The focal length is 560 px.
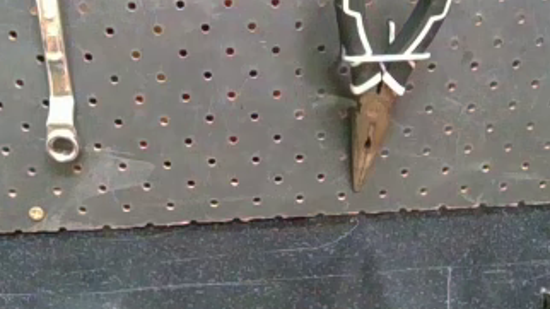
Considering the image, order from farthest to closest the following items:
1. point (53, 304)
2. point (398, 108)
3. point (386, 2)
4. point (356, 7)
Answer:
1. point (398, 108)
2. point (386, 2)
3. point (53, 304)
4. point (356, 7)

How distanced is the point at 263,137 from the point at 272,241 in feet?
0.20

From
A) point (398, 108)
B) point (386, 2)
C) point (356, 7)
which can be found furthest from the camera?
point (398, 108)

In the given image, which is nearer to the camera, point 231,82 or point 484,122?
point 231,82

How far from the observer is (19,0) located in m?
0.28

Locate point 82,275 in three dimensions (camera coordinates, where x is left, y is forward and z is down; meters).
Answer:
(0.104, 0.301, 0.066)

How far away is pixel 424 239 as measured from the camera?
33.2 cm

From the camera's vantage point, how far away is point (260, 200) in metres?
0.34

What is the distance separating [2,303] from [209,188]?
12.5 cm

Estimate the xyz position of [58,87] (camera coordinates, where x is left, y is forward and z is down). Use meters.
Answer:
(0.118, 0.298, -0.037)

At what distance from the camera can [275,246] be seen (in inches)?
12.79

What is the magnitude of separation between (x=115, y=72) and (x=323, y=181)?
0.452 feet

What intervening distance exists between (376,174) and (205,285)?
0.12 meters

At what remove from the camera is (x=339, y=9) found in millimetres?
265

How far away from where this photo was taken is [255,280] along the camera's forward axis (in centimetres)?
30.3

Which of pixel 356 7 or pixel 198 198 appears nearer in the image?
pixel 356 7

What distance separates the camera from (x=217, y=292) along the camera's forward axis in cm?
29.5

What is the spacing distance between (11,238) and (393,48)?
24.3 cm

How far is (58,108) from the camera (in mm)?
296

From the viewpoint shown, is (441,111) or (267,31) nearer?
(267,31)

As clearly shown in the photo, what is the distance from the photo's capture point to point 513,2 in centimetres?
31.4

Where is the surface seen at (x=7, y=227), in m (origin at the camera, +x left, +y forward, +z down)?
(0.158, 0.324, 0.043)

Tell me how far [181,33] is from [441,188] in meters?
0.18
